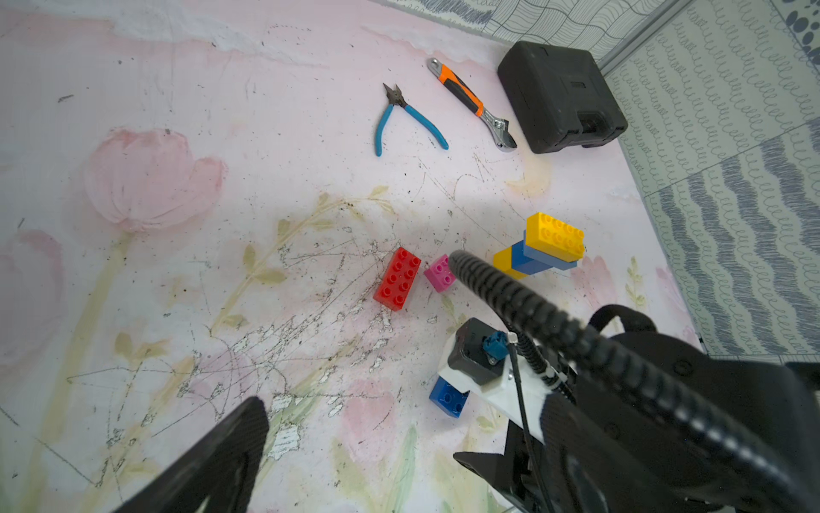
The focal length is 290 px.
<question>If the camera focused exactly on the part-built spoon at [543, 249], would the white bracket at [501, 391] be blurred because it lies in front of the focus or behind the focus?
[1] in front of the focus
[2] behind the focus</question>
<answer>[1]</answer>
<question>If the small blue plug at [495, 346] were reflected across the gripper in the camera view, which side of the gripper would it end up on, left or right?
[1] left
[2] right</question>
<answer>[1]</answer>
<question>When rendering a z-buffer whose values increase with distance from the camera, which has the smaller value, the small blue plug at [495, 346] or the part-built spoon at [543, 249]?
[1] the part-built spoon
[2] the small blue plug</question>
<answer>[2]</answer>
